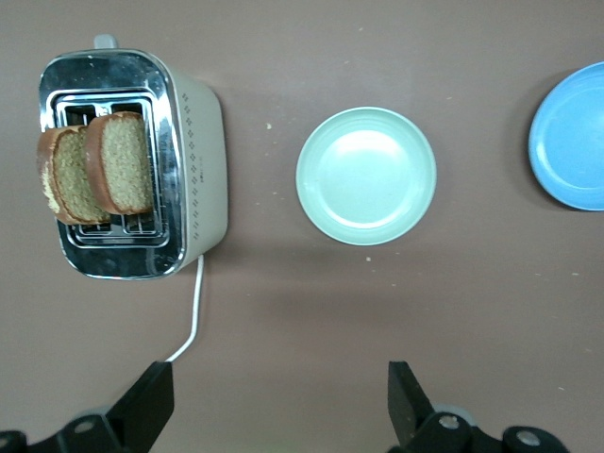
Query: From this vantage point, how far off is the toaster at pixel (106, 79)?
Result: 375 mm
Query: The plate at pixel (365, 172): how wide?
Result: 199 mm
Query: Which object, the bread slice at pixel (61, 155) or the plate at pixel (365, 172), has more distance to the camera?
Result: the plate
